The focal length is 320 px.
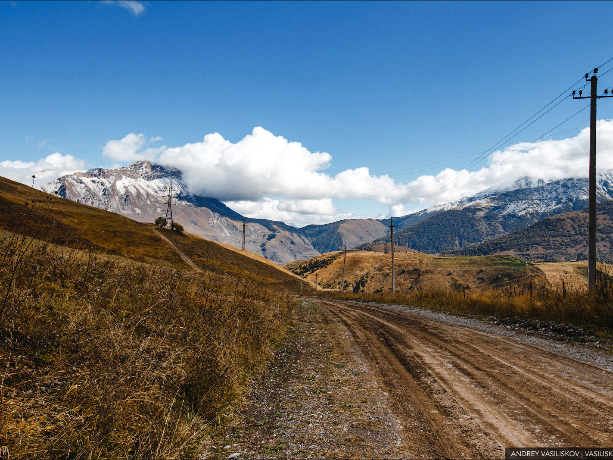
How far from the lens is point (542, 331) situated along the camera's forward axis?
10539 millimetres

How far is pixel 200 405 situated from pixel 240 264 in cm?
6573

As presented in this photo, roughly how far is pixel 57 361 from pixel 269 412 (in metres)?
2.97

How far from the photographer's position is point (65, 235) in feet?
51.6

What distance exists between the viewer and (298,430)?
4.31 m

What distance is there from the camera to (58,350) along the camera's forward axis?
14.5 ft

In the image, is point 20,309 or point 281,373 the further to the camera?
point 281,373

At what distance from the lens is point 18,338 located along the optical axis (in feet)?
14.6

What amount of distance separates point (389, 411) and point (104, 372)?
3.89 metres

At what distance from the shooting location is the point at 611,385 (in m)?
5.46

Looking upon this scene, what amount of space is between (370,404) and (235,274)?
45510 millimetres

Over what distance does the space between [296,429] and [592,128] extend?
18.6 m

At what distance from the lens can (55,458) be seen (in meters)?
3.04

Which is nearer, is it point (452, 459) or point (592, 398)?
point (452, 459)

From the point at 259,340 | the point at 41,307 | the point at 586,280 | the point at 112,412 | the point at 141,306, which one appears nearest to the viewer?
the point at 112,412

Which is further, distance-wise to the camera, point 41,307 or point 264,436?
point 41,307

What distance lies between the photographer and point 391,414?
182 inches

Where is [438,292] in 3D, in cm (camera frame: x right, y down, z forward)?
(1023, 488, 2410)

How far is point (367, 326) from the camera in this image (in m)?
12.9

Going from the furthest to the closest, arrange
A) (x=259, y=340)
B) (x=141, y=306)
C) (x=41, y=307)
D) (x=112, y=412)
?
(x=259, y=340), (x=141, y=306), (x=41, y=307), (x=112, y=412)

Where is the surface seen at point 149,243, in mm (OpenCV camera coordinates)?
(-24673, 2174, 51262)

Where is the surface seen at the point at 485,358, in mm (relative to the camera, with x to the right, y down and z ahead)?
(4262, 3065, 7385)

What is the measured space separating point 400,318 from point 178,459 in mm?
13417
